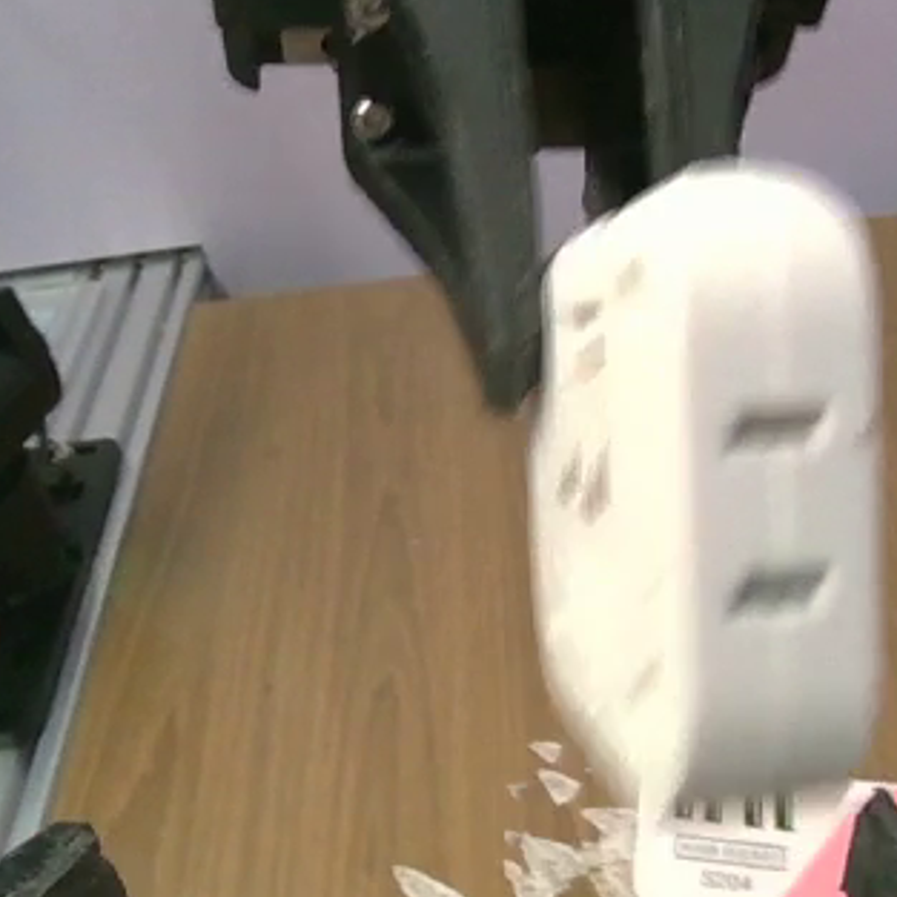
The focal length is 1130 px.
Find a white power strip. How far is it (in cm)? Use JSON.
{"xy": [715, 864], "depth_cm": 35.2}
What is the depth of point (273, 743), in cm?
45.2
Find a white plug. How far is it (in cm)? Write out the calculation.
Location: (700, 471)
Edge pixels: (704, 167), (704, 795)
Size in the image = 795 - 167 = 628 px
True size ~ 5.3 cm
Depth = focal length * true size / size in the image = 1130 * 5.3 / 628 = 9.5 cm
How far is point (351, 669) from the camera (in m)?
0.478
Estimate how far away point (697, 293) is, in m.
0.088
